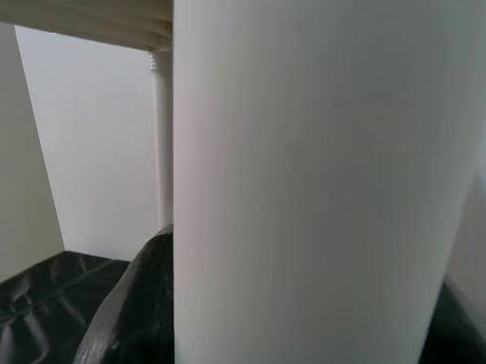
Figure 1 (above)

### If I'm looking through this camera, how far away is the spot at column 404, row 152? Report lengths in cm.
5.3

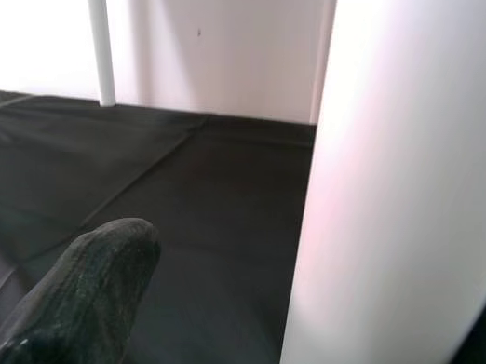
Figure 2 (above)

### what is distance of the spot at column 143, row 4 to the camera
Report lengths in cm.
56.8

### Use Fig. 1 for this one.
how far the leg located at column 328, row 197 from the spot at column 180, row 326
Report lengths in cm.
3.0

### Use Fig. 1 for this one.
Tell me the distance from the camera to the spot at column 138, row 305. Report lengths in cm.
6.2

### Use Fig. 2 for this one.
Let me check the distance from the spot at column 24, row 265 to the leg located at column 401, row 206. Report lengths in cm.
27.6

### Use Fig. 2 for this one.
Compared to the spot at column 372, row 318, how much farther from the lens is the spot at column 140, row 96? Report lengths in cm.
56.4

